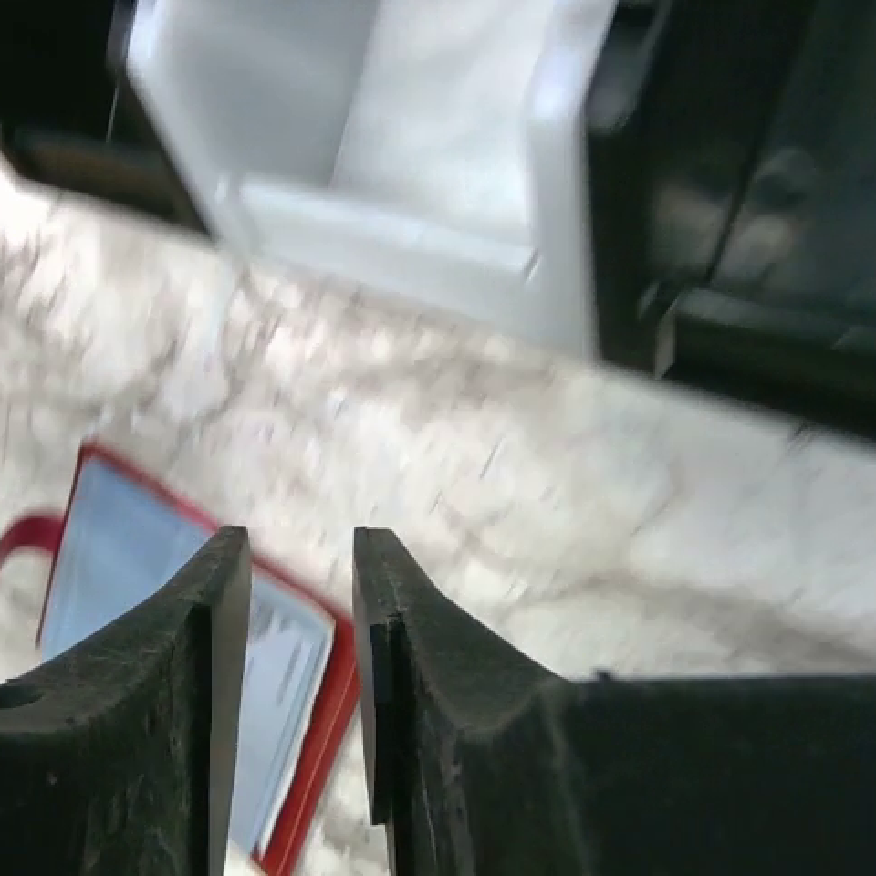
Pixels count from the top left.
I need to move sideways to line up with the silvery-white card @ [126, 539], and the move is 7.5 centimetres to the left.
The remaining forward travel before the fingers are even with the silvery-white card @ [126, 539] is 8.7 centimetres.
